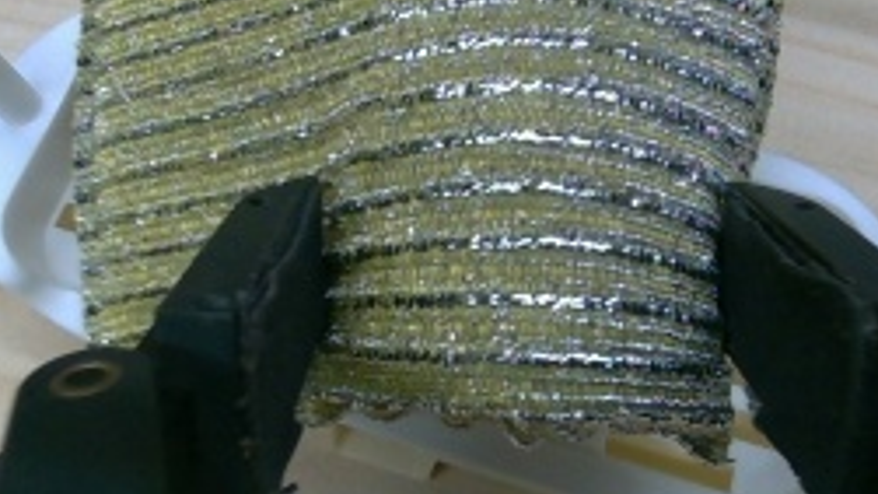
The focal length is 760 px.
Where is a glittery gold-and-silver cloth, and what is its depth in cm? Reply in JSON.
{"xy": [428, 103], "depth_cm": 8.4}
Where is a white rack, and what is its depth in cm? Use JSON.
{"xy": [12, 190], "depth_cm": 13.1}
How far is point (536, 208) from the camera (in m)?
0.08
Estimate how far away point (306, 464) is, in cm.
14.1
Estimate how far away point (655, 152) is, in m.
0.08
